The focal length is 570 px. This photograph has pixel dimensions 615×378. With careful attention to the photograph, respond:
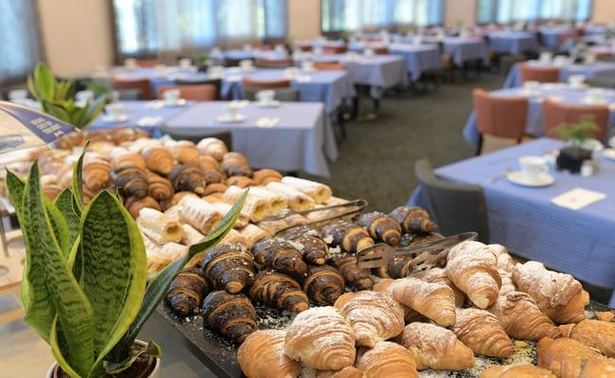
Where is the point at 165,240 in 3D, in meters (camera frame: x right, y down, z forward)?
(-0.31, 0.11, 1.25)

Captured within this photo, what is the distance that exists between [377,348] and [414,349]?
68mm

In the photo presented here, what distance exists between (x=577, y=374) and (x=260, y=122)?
2.54 m

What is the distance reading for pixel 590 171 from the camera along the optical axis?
2.09 metres

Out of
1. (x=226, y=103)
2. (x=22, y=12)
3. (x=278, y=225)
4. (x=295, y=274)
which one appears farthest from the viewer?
(x=22, y=12)

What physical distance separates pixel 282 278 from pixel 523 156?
172 centimetres

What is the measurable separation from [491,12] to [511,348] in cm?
1340

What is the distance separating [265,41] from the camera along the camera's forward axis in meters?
8.94

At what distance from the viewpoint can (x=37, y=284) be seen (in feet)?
2.27

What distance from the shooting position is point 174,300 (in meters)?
0.99

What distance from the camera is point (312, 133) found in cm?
303

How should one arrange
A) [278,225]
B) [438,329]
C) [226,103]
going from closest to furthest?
[438,329], [278,225], [226,103]

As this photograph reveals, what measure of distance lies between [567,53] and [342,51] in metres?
3.24

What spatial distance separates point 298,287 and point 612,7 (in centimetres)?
1614

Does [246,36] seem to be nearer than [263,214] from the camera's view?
No

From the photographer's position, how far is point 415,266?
1038 mm

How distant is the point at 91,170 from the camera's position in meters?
1.55

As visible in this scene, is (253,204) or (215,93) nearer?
(253,204)

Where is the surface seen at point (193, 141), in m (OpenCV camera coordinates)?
(-0.51, -0.21, 2.54)

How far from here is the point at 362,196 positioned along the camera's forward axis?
3.85 m

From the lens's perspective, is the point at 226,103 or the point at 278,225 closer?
the point at 278,225

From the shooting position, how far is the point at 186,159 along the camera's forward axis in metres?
1.72

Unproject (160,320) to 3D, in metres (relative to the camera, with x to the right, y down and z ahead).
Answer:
(-0.27, 0.24, 1.05)
